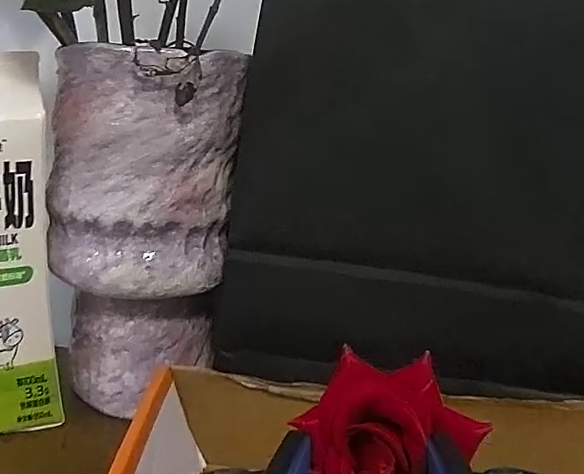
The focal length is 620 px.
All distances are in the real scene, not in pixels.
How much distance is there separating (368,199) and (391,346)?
89mm

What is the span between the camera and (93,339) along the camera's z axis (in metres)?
0.39

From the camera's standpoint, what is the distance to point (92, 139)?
13.20 inches

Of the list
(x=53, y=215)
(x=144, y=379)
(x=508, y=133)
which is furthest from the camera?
(x=144, y=379)

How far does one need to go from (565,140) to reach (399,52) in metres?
0.11

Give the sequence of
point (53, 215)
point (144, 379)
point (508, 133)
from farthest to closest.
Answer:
point (144, 379) → point (53, 215) → point (508, 133)

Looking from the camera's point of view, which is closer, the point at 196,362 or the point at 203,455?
the point at 203,455

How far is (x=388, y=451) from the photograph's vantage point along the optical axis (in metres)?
0.14

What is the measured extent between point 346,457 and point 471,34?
0.26 meters

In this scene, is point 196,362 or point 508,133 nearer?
point 508,133

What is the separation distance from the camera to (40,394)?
365 mm

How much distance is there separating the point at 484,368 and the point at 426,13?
0.698ft

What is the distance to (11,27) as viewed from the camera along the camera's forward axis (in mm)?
454

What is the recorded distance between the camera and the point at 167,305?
380 mm

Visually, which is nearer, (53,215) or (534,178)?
(534,178)

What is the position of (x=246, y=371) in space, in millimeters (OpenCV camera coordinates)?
(-29, 82, 372)

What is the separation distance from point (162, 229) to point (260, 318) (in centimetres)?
7.9

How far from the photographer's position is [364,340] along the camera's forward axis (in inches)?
14.31

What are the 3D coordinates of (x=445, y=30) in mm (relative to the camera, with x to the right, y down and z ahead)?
(82, -116, 322)

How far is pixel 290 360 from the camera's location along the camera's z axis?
370 millimetres

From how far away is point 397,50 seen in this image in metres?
0.33

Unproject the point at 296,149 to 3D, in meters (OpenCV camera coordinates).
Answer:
(0.002, -0.049, 0.346)

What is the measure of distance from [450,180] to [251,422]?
0.18 metres
